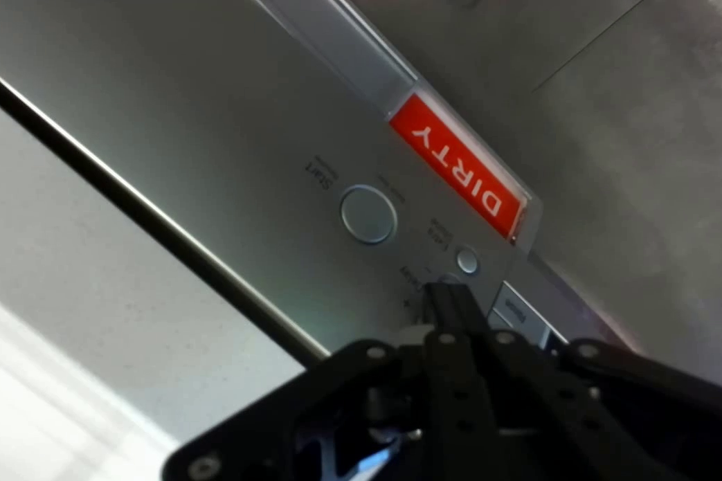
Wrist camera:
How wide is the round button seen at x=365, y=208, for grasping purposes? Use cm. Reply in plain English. My estimate is 2.1 cm.
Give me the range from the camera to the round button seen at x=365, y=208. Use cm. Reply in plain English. About 17.9 cm from the camera.
